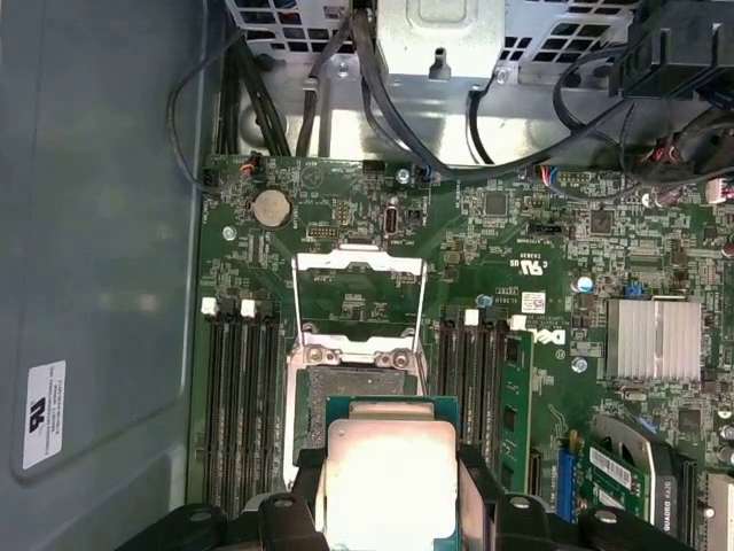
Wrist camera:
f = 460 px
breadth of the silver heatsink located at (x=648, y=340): 0.046 m
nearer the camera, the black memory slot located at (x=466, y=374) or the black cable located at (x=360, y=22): the black cable
